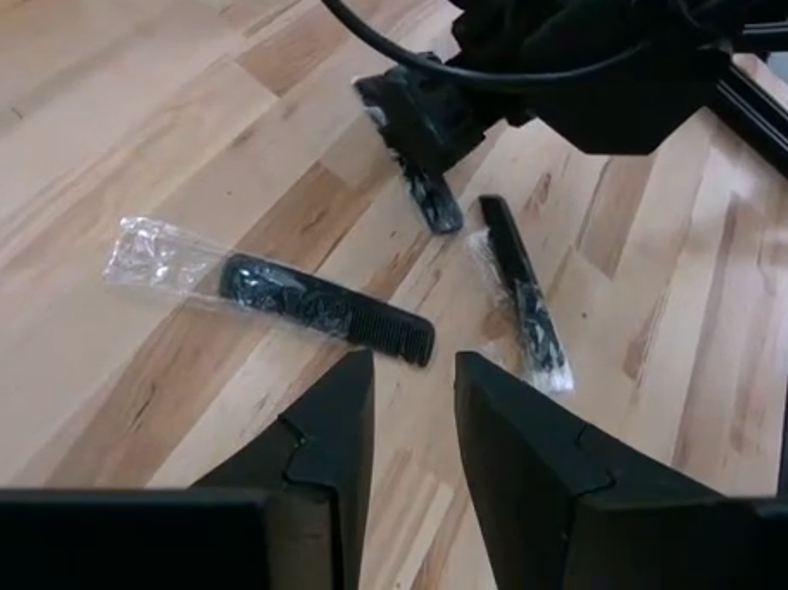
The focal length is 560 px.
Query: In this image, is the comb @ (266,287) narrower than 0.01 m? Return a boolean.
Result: False
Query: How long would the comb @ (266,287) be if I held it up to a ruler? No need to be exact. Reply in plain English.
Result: Measured end to end, the comb @ (266,287) is approximately 0.13 m.
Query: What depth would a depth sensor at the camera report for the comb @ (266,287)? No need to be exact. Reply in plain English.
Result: From the lens, the comb @ (266,287) is about 0.30 m away.
